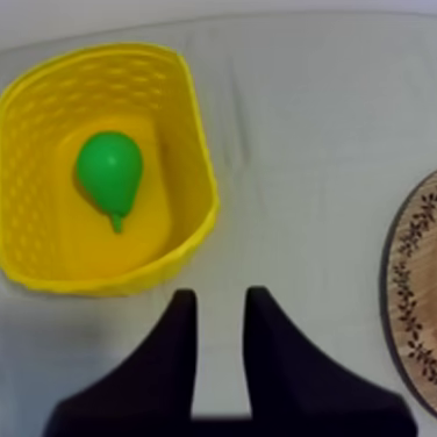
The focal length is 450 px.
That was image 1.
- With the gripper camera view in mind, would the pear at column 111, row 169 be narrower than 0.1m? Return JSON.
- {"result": true}
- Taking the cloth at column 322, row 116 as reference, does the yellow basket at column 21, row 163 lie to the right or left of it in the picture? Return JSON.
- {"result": "left"}
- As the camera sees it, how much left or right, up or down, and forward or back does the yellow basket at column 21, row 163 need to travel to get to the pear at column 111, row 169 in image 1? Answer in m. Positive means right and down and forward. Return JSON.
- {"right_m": 0.094, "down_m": 0.008, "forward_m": 0.002}
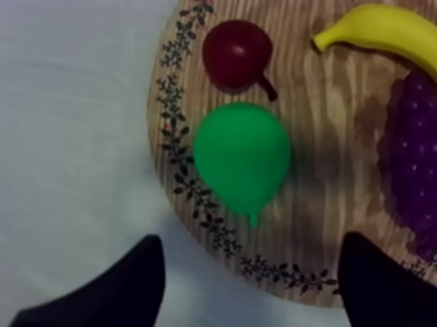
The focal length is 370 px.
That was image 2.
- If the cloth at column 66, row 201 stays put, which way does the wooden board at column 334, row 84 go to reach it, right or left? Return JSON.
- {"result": "left"}
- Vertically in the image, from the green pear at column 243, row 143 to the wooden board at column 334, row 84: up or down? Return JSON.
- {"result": "up"}
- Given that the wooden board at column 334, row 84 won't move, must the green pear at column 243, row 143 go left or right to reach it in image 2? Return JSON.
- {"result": "right"}
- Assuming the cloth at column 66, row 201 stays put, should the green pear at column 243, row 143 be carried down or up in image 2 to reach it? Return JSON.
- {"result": "down"}
